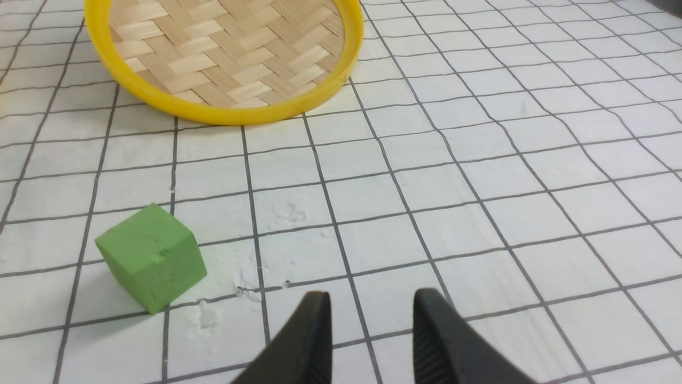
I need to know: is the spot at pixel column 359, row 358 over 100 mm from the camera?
Yes.
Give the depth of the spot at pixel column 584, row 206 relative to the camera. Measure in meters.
Approx. 0.309 m.
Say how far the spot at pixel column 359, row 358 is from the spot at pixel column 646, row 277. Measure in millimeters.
Approx. 167 mm.
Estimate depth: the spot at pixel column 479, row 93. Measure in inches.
Approx. 16.0 in.
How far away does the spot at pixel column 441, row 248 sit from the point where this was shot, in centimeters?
Approx. 28.2 cm.
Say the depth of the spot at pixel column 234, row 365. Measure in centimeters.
Approx. 22.7 cm.
